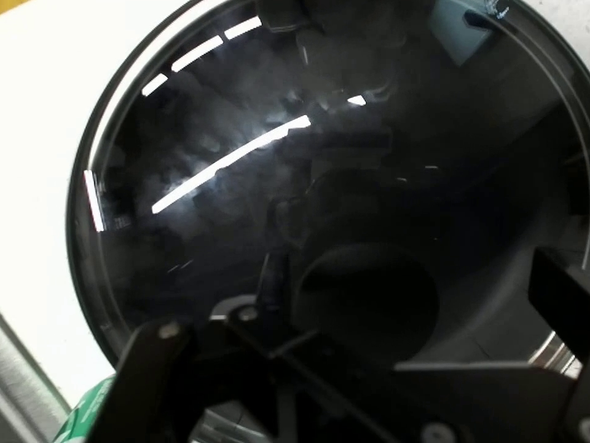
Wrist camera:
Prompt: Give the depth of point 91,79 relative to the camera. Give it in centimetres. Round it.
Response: Close to 26 centimetres.

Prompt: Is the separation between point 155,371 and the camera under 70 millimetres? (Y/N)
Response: N

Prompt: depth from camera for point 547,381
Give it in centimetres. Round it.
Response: Point 547,381 sits about 9 centimetres away.

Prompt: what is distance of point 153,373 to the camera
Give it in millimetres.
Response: About 93 millimetres.

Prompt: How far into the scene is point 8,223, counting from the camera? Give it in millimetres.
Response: Its depth is about 294 millimetres.

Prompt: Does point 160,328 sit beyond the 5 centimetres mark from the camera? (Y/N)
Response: Y

